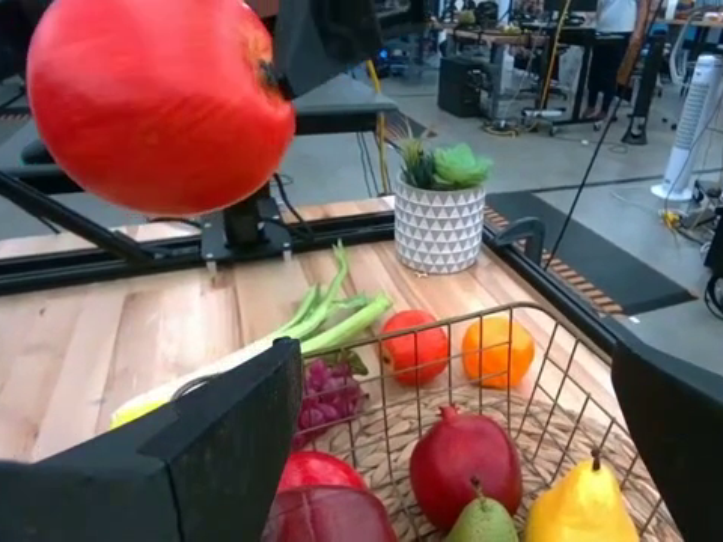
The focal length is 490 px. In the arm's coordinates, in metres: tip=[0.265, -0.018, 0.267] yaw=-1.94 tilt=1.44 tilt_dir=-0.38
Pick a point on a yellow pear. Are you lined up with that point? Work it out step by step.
Yellow pear: at (589, 505)
Going straight down, the gripper lands: below the image
Gap right in the image ~ 0.095 m
Gap up in the image ~ 0.104 m
Image right, in the arm's axes = (cos(yaw), sin(yaw)) = (cos(-1.94), sin(-1.94)) = (-0.361, -0.933)
Image up, in the arm's axes = (-sin(yaw), cos(yaw)) = (0.933, -0.361)
Move = gap right * image right + gap up * image up = 0.095 * (-0.361, -0.933) + 0.104 * (0.933, -0.361) = (0.063, -0.126) m
Target = tip + move = (0.265, -0.018) + (0.063, -0.126) = (0.328, -0.144) m
Distance to move = sqrt(0.063**2 + (-0.126)**2) = 0.141 m
Lined up (within 0.02 m)? 0.141 >= 0.02, so no
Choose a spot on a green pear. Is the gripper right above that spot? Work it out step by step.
Green pear: at (479, 518)
Going straight down, the gripper lands: below the image
Gap right in the image ~ 0.026 m
Gap up in the image ~ 0.086 m
Image right, in the arm's axes = (cos(yaw), sin(yaw)) = (cos(-1.94), sin(-1.94)) = (-0.361, -0.933)
Image up, in the arm's axes = (-sin(yaw), cos(yaw)) = (0.933, -0.361)
Move = gap right * image right + gap up * image up = 0.026 * (-0.361, -0.933) + 0.086 * (0.933, -0.361) = (0.071, -0.055) m
Target = tip + move = (0.265, -0.018) + (0.071, -0.055) = (0.336, -0.073) m
Distance to move = sqrt(0.071**2 + (-0.055)**2) = 0.090 m
Lined up (within 0.02 m)? 0.090 >= 0.02, so no
